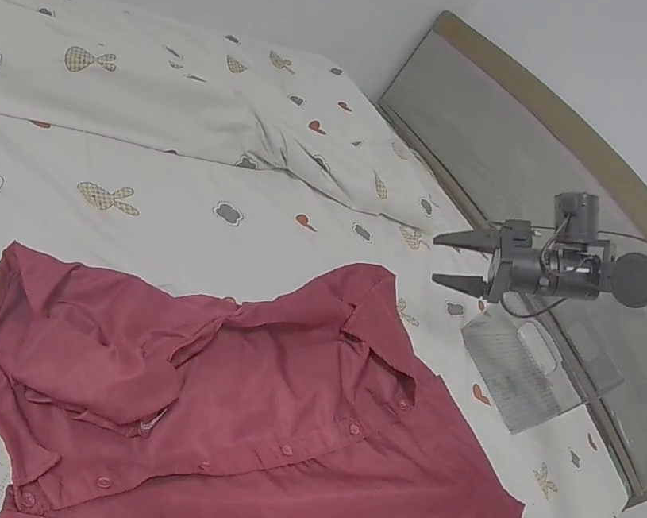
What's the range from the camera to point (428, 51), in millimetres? 1382 mm
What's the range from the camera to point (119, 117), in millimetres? 579 mm
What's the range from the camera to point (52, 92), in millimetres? 523 mm
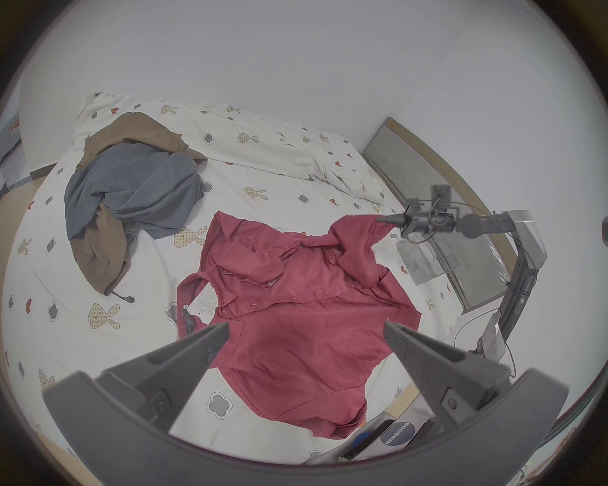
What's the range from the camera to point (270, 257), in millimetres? 340 mm
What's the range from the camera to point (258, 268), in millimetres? 314 mm
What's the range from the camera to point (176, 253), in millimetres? 303 mm
